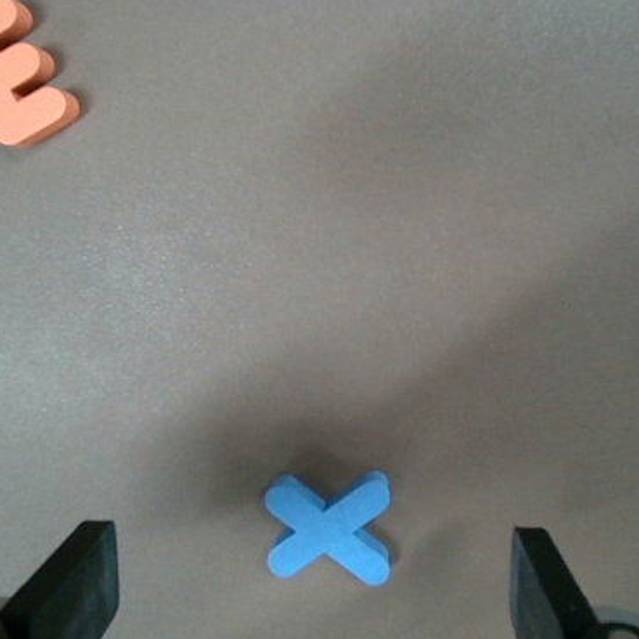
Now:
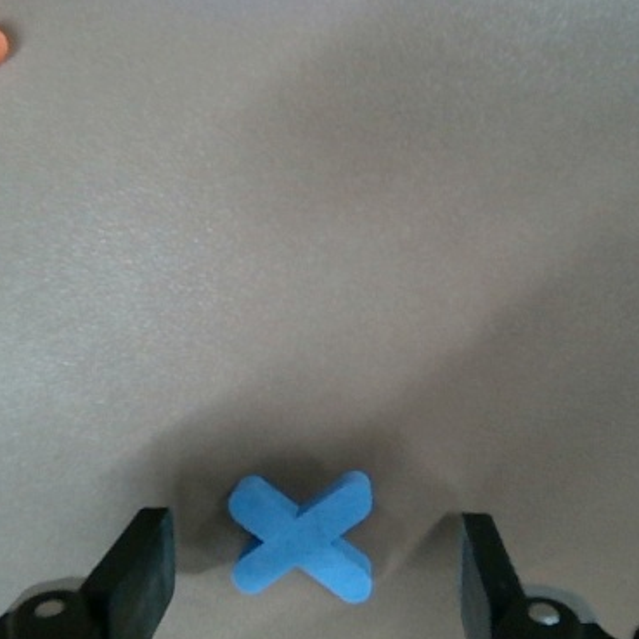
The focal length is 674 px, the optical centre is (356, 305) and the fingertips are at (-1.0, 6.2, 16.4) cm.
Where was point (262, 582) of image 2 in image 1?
[293, 567]
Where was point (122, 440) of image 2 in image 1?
[173, 444]
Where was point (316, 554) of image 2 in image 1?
[340, 543]
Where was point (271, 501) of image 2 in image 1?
[301, 497]
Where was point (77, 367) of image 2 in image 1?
[134, 381]
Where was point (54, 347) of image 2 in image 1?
[115, 363]
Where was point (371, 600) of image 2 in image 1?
[388, 582]
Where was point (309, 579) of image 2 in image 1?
[334, 564]
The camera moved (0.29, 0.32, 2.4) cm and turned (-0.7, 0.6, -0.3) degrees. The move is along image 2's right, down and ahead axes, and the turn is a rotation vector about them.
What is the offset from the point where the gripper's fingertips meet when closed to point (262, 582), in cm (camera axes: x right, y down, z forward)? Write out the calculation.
In image 1: (293, 567)
Lens distortion: small
Corrected for the turn = (293, 567) rotated by (0.7, -0.6, 0.3) degrees = (285, 557)
Shift in y = 557 - 582 = -25 px
Pixels from centre = 557 - 305 = 252 px
Depth = (focal length * move down - pixels from centre * move ahead) / shift = (674 * 0.32 - 252 * 2.4) / (-25) = (215.68 - 604.8) / (-25) = -389.12 / (-25) = 15.6 cm
Right of the camera = (x - centre x) * depth / focal length = (262 - 356) * 15.6 / 674 = -2.2 cm
Down from the camera = (y - centre y) * depth / focal length = (582 - 305) * 15.6 / 674 = 6.4 cm
Offset = (right, down, depth) - fingertips = (-2.2, 6.4, 15.6) - (-1.0, 6.2, 16.4) = (-1.2, 0.2, -0.8) cm
Between the fingers? yes
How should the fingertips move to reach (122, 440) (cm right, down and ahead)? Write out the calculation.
In image 1: (173, 444)
Lens distortion: small
Corrected for the turn = (173, 444) rotated by (0.7, -0.6, 0.3) degrees = (165, 435)
Shift in x = 165 - 122 = 43 px
Pixels from centre = 165 - 356 = -191 px
Depth = (focal length * move right - pixels from centre * move ahead) / shift = (674 * 0.29 - (-191) * 2.4) / 43 = (195.46 - (-458.4)) / 43 = 653.86 / 43 = 15.2 cm
Right of the camera = (x - centre x) * depth / focal length = (122 - 356) * 15.2 / 674 = -5.3 cm
Down from the camera = (y - centre y) * depth / focal length = (440 - 305) * 15.2 / 674 = 3.0 cm
Offset = (right, down, depth) - fingertips = (-5.3, 3.0, 15.2) - (-1.0, 6.2, 16.4) = (-4.3, -3.2, -1.2) cm
Between the fingers? no
